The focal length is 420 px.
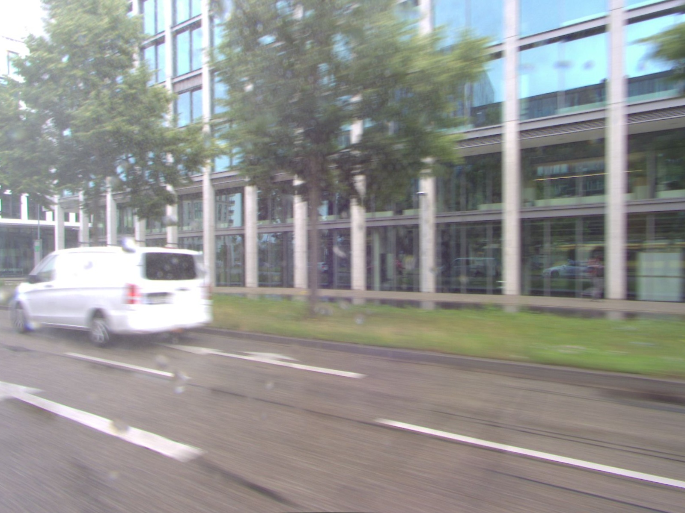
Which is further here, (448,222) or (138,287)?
(448,222)

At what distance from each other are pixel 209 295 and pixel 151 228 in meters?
28.9

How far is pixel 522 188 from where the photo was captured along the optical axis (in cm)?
2141

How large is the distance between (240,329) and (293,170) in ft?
13.1

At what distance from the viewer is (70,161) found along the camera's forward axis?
1650 cm

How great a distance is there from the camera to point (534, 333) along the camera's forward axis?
353 inches

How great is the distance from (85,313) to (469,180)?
1123 inches

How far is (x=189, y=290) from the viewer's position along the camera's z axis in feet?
25.1

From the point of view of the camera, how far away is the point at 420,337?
829 cm

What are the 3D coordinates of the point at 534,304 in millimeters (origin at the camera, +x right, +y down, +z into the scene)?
(7024, 1683, 15653)

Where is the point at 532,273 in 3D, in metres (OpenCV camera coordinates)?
(8.77, 0.78, 19.81)

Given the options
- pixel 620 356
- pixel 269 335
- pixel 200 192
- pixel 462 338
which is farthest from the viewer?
pixel 200 192

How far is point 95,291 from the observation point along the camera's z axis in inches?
304

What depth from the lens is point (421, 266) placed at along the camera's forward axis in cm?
2027

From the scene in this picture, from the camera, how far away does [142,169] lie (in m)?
16.0

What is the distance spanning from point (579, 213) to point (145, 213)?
59.9 ft

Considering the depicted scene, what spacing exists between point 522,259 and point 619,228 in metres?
5.23

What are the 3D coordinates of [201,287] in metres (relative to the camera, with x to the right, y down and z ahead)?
(-2.70, 0.56, 7.89)

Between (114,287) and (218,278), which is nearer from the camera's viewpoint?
(114,287)

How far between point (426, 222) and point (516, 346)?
1337 cm

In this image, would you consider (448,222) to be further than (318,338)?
Yes

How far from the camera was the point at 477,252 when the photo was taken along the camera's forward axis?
21.0 m

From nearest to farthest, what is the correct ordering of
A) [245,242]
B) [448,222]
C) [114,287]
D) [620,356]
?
[620,356]
[114,287]
[448,222]
[245,242]
